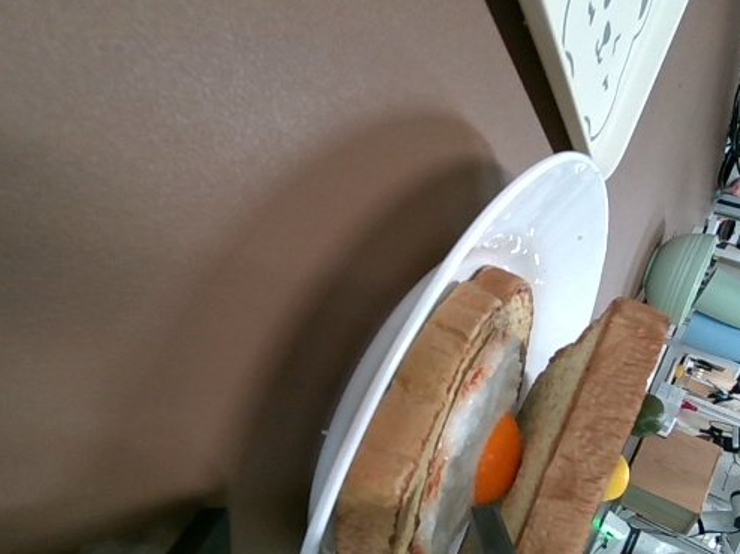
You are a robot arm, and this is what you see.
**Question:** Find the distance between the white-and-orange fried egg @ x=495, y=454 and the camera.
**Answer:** ~19.3cm

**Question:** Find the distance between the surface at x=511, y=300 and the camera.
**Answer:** ~20.1cm

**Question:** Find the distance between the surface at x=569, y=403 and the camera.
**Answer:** ~17.2cm

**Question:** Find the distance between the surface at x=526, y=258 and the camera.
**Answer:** ~23.8cm

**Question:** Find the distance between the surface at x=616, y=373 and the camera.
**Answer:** ~16.7cm

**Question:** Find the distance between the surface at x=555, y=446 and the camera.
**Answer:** ~16.5cm

